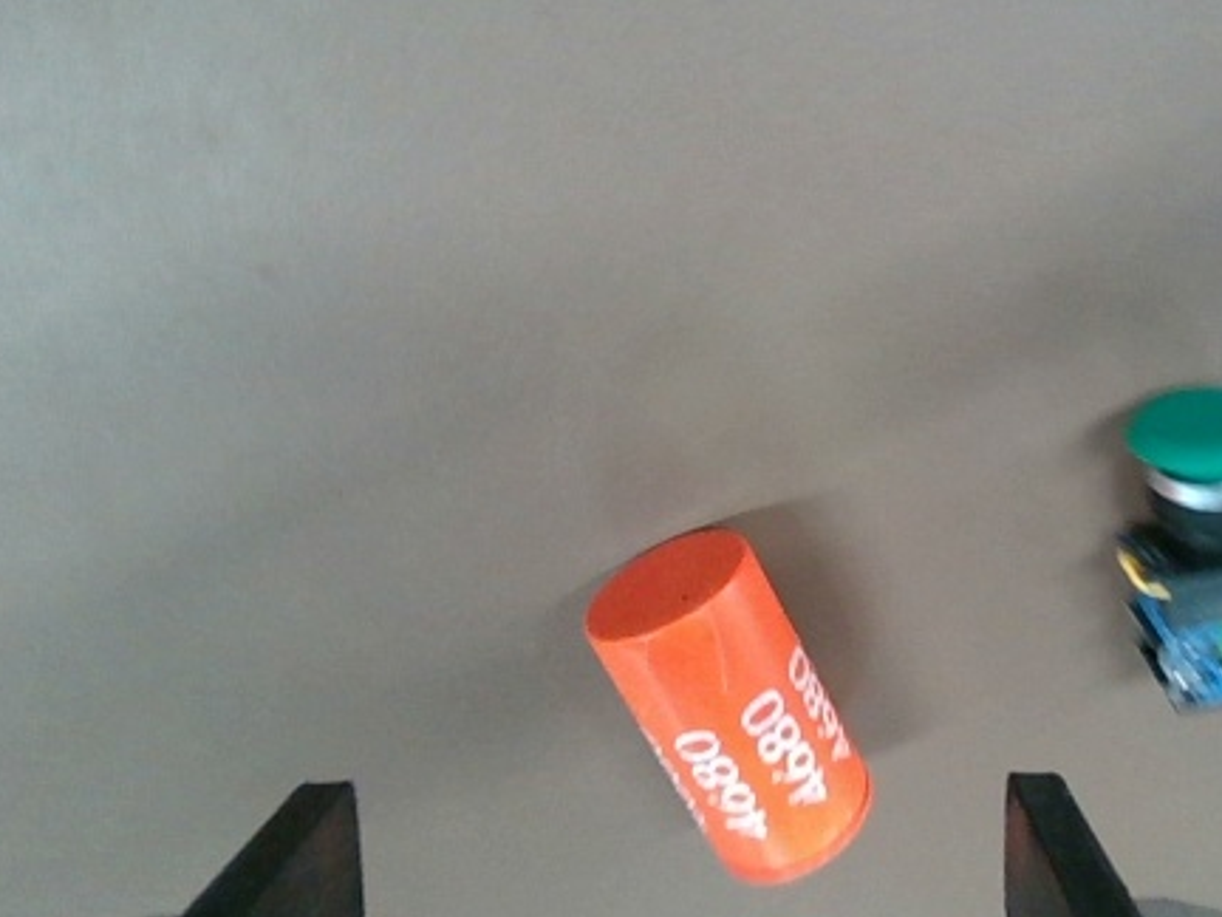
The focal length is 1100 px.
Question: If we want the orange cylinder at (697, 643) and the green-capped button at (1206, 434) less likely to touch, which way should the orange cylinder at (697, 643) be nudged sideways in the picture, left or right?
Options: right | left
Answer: left

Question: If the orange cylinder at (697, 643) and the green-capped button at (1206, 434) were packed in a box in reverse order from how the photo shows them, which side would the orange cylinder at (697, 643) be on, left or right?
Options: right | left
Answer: right

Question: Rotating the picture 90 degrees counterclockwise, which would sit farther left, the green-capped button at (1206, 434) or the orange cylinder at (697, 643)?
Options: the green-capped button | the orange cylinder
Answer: the green-capped button

